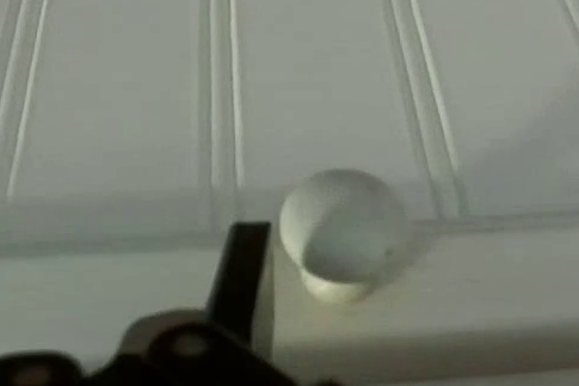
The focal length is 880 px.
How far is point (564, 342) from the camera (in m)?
0.192
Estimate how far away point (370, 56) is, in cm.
25.5
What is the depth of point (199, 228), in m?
0.209
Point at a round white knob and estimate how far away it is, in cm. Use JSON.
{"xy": [343, 221], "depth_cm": 18.0}
